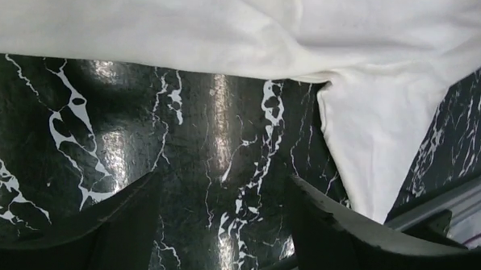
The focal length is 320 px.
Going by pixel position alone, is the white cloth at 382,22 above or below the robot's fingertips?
above
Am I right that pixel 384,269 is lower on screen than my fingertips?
yes
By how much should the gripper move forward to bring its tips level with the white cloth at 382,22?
approx. 22.9 cm
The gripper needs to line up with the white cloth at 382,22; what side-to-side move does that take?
right 16.5 cm
